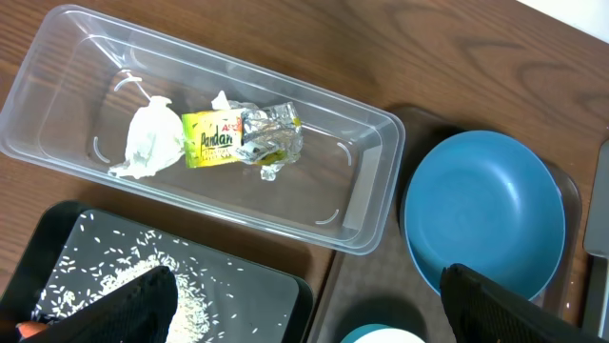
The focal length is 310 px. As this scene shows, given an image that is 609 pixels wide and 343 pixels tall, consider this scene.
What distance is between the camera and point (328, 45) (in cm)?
39.2

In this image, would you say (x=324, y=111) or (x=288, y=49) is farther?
(x=288, y=49)

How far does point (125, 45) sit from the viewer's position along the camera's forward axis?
0.944 feet

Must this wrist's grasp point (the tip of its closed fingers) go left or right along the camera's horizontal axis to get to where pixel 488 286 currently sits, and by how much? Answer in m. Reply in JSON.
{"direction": "right", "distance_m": 0.046}

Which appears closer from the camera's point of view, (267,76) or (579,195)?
(267,76)

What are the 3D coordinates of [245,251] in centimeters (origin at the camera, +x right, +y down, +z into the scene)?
(-6.8, 8.8, 34.6)

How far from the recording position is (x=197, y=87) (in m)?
0.344

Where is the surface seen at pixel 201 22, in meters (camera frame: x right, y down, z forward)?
(-0.127, -0.179, 0.368)

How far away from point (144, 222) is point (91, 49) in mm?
177

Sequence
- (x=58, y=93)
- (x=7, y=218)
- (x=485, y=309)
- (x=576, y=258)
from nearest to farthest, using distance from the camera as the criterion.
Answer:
(x=485, y=309), (x=58, y=93), (x=7, y=218), (x=576, y=258)

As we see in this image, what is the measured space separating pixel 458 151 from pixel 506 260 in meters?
0.149

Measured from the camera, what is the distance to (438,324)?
0.372 metres

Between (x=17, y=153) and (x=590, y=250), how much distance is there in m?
0.635

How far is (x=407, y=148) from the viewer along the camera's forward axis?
0.392 m

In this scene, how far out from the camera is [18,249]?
31.2 centimetres

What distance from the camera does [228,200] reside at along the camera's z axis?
349mm

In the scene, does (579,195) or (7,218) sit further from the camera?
(579,195)

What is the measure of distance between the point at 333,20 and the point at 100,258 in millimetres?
387

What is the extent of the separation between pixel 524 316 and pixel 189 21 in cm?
41.2

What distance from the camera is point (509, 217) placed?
1.299ft

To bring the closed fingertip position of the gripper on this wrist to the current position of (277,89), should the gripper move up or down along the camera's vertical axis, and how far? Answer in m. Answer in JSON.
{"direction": "up", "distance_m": 0.111}

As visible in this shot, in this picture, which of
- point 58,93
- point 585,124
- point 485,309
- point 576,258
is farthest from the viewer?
point 585,124

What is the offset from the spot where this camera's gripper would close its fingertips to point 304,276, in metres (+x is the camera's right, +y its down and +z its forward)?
(-0.002, 0.086, 0.259)

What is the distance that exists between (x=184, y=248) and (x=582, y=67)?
606mm

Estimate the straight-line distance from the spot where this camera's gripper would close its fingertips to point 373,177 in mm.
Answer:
230

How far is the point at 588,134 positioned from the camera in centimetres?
44.4

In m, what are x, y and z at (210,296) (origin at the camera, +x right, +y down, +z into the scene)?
(-0.104, 0.135, 0.333)
